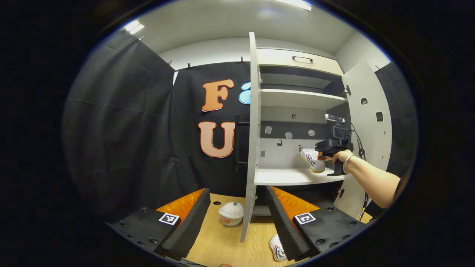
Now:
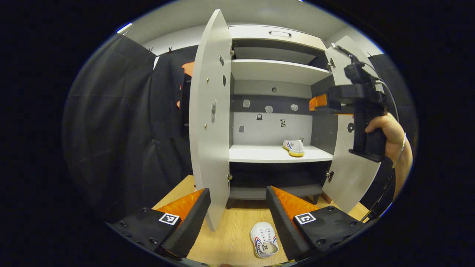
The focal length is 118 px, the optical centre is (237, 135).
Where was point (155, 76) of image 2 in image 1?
[175, 93]
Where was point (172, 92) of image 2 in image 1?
[193, 112]
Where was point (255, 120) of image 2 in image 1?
[275, 145]
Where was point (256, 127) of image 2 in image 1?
[277, 152]
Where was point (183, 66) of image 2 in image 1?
[204, 85]
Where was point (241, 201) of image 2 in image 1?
[260, 217]
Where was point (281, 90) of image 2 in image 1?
[300, 117]
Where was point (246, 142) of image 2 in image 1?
[266, 166]
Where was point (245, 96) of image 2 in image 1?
[267, 123]
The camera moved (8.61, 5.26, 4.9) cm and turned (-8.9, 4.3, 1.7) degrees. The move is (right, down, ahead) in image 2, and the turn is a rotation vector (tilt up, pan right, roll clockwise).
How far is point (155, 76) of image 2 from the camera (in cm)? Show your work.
Match in image 1: (175, 93)
Lens distortion: too large to triangulate
Depth by eye ≈ 72.5 cm
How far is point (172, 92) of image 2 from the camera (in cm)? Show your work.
Match in image 1: (193, 112)
Lens distortion: too large to triangulate
Depth by eye ≈ 77.9 cm
